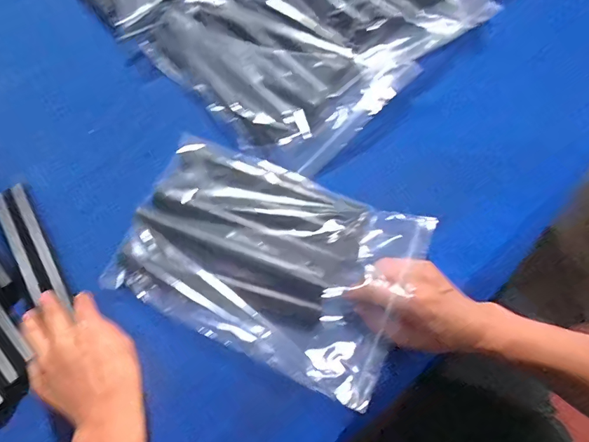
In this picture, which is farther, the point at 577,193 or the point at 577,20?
the point at 577,193

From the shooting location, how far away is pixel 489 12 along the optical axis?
1.869 feet

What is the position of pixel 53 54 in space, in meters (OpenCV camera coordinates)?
(-0.335, -0.227, 0.597)

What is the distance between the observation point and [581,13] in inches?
27.85

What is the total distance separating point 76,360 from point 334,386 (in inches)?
9.52

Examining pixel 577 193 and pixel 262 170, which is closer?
pixel 262 170

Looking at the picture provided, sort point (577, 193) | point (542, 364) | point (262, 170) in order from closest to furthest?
point (542, 364) → point (262, 170) → point (577, 193)

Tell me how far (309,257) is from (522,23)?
26.95 inches

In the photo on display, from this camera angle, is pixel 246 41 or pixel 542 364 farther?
pixel 246 41

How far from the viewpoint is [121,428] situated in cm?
35.2

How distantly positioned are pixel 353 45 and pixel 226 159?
8.14 inches

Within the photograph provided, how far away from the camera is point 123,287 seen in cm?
44.6

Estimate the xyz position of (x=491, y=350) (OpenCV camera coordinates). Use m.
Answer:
(0.190, 0.127, 0.402)

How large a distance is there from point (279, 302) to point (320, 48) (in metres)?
0.321

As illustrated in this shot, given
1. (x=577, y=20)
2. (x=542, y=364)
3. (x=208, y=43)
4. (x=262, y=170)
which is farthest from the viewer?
(x=577, y=20)

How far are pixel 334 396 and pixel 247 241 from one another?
0.187m

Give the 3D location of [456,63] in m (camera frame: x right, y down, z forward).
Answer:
(0.224, -0.215, 0.623)

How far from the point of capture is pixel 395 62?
1.727 feet

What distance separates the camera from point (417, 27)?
1.802 feet

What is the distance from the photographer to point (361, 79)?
20.83 inches

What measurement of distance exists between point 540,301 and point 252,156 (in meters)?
1.016

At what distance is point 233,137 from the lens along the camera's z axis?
52.0 centimetres

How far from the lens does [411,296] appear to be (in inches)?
15.19
